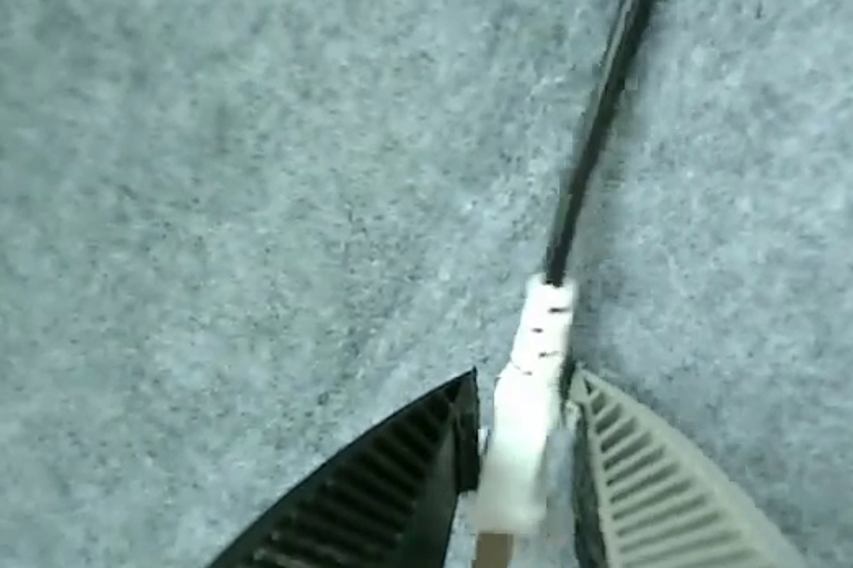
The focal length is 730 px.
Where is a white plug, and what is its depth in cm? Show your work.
Position in the image: (511, 493)
Opposite edges: (505, 533), (546, 285)
Size in pixels = sqrt((546 - 505)^2 + (533 - 285)^2) = 251 px
True size: about 4.1 cm
Distance = focal length * true size / size in pixels = 730 * 4.1 / 251 = 11.9 cm
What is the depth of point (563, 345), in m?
0.118
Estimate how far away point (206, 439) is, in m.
0.146
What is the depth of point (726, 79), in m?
0.105
